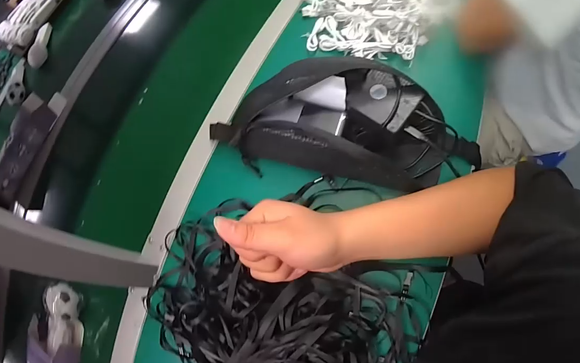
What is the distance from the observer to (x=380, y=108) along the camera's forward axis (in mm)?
366

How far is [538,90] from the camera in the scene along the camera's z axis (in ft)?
1.455

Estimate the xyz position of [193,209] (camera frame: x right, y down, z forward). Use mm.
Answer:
(-134, 41, 435)

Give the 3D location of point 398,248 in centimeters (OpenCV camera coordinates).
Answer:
(10.2, 6.6, 29.7)

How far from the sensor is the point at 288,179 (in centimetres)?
42.3

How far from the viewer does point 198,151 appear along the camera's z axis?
0.462 m

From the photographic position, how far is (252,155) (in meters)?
0.428

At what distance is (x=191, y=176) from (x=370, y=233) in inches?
10.98

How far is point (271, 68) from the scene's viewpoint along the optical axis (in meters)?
0.483

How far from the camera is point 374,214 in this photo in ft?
0.971

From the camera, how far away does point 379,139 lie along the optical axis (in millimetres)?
400

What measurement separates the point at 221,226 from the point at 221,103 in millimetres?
267

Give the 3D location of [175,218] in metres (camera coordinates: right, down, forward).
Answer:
(-0.165, 0.055, 0.442)

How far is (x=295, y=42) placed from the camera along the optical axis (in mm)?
492
